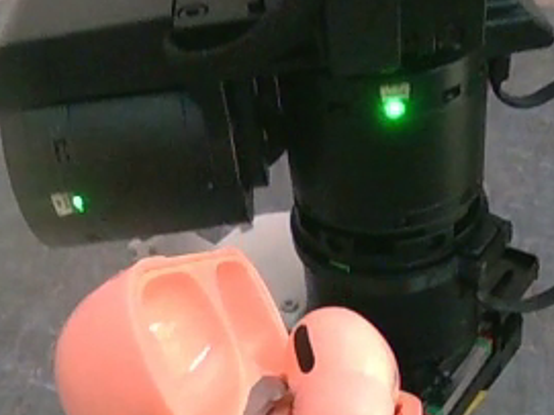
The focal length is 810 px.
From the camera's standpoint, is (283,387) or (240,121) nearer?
(283,387)

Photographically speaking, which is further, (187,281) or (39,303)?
(39,303)

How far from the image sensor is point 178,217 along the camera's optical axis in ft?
0.71

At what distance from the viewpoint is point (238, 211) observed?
21.4cm

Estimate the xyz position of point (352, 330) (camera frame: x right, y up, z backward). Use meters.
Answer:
(0.010, -0.016, -0.107)

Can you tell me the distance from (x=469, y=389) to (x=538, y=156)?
284 mm

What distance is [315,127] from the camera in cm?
21.0

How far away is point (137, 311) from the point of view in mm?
72

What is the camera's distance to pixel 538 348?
386 mm

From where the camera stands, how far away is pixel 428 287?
23.0cm

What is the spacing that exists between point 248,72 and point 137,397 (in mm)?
131

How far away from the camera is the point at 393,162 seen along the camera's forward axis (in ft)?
0.68

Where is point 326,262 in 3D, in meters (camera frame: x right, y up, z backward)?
(0.014, -0.016, -0.235)

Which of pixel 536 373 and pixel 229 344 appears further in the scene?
pixel 536 373

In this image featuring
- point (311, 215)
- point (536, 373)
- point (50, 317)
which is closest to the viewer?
point (311, 215)

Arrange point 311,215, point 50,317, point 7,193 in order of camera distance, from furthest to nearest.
point 7,193, point 50,317, point 311,215

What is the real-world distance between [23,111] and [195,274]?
130 mm

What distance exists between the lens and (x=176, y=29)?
0.618 feet

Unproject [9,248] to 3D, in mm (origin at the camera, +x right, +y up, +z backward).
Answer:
(-151, -24, -458)

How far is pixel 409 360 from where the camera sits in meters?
0.25

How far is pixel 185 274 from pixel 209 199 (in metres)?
0.12

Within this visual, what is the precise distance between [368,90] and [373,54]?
23mm

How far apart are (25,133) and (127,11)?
0.132ft
